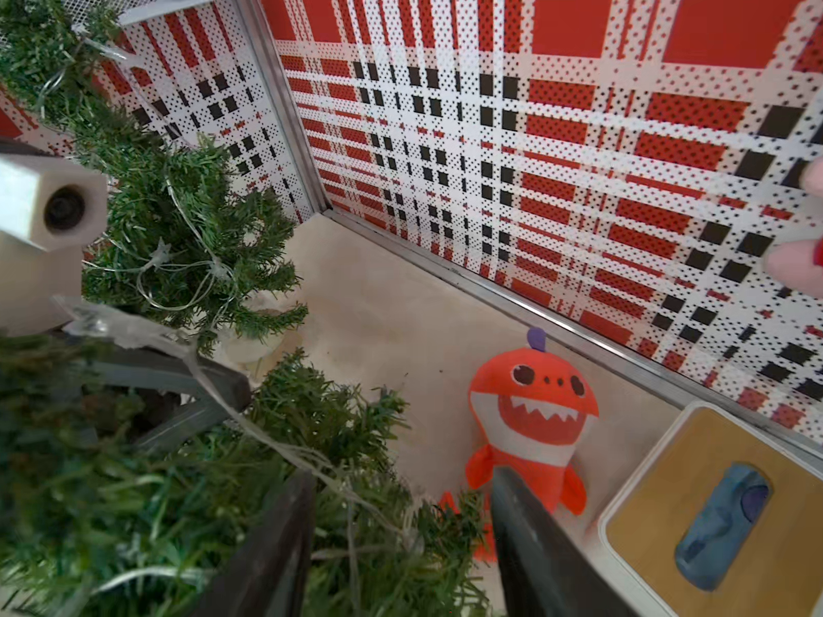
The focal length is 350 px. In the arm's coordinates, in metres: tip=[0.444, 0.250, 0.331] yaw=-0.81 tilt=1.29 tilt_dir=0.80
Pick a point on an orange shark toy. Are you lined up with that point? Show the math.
Orange shark toy: pixel (533, 401)
Going straight down, the gripper lands: below the picture
Offset right in the picture ≈ 0.102 m
Offset up in the picture ≈ 0.152 m
Picture right, in the arm's axes = (cos(yaw), sin(yaw)) = (cos(-0.81), sin(-0.81)) = (0.689, -0.724)
Picture up, in the arm's axes = (-sin(yaw), cos(yaw)) = (0.724, 0.689)
Move = offset right * picture right + offset up * picture up = 0.102 * (0.689, -0.724) + 0.152 * (0.724, 0.689) = (0.180, 0.031) m
New position = tip + move = (0.444, 0.250) + (0.180, 0.031) = (0.624, 0.281) m
Distance to move = sqrt(0.180^2 + 0.031^2) = 0.183 m
Lined up (within 0.02 m)? 0.183 >= 0.02, so no
